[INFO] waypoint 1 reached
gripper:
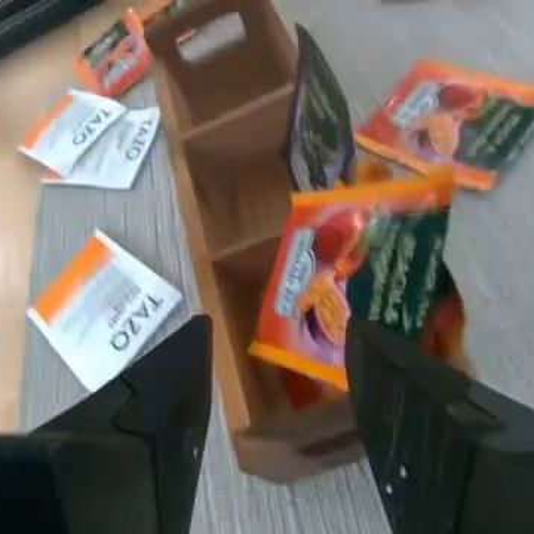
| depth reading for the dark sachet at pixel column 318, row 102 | 19 cm |
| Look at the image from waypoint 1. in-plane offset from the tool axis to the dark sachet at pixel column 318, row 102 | 2 cm right; 5 cm up |
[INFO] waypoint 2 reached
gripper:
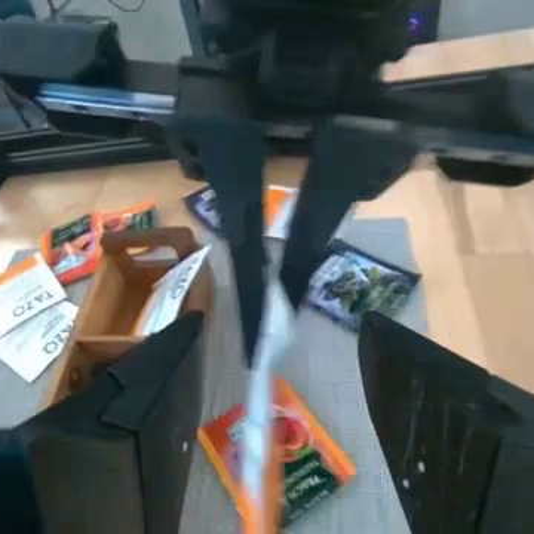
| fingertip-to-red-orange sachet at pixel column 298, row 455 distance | 19 cm |
